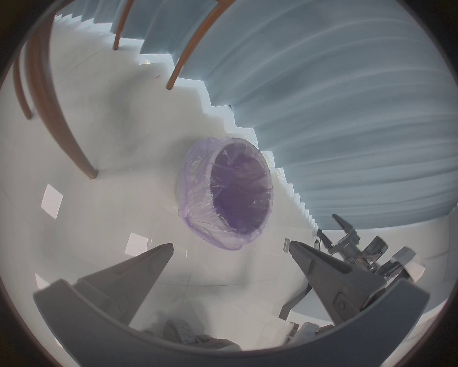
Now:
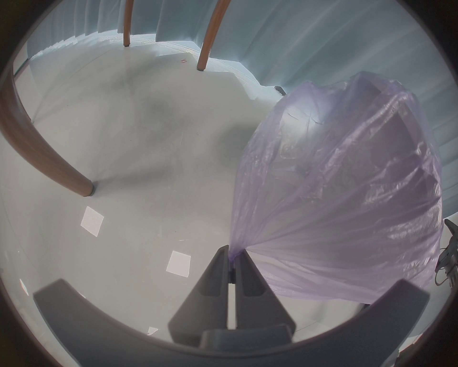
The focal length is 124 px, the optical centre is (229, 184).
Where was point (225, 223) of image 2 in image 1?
[169, 195]
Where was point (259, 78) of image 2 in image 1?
[212, 100]
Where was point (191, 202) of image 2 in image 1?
[152, 182]
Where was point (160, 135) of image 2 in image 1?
[138, 143]
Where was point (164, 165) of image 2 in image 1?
[139, 161]
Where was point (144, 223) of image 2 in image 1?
[127, 191]
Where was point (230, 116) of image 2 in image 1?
[182, 131]
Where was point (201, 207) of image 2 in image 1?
[157, 185]
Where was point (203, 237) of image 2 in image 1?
[157, 201]
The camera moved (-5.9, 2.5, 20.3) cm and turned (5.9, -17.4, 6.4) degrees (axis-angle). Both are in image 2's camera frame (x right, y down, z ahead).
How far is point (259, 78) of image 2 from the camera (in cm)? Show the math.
Same point in image 1: (212, 100)
Lens distortion: too large to triangulate
Estimated depth ~ 32.0 cm
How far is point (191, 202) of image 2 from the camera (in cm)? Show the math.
Same point in image 1: (152, 182)
Lens distortion: too large to triangulate
Estimated depth ~ 19.4 cm
